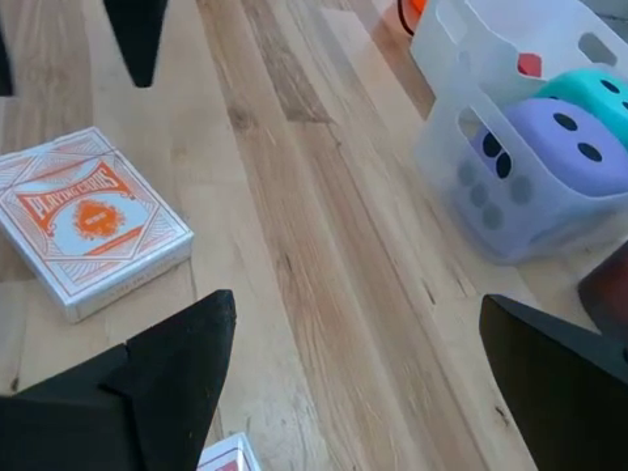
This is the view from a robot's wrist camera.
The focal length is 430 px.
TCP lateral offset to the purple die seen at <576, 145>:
right by 14.6 centimeters
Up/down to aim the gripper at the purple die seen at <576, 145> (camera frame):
up
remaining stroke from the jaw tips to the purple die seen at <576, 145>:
16.7 centimeters
